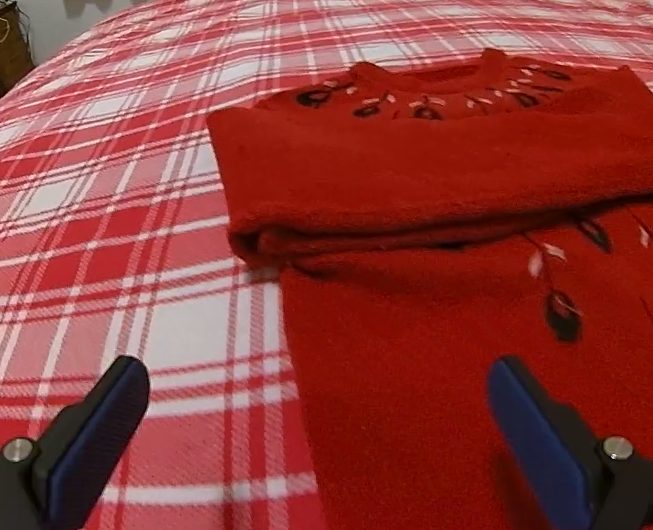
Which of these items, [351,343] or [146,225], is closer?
[351,343]

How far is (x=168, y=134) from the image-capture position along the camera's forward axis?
0.314 meters

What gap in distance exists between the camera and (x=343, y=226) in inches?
7.11

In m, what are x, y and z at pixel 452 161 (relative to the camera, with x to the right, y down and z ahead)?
(0.070, -0.057, 0.222)

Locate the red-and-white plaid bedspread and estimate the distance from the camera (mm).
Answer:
(64,238), 236 mm

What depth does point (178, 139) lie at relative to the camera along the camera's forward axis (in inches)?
11.98

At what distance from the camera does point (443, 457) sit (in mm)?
126

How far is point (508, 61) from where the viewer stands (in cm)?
33.1

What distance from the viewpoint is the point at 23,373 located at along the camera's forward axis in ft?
0.548

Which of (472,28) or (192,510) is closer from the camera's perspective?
(192,510)

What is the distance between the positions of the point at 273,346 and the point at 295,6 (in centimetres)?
60.6

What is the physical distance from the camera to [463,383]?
14.4 cm

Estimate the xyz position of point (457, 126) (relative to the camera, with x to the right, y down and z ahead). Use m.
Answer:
(0.084, -0.087, 0.251)

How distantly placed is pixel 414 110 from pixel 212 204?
0.505 ft

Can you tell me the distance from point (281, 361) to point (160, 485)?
6.9cm

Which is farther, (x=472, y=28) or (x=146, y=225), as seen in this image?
(x=472, y=28)

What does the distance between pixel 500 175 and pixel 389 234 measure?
0.074m

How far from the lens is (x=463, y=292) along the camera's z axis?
0.170m
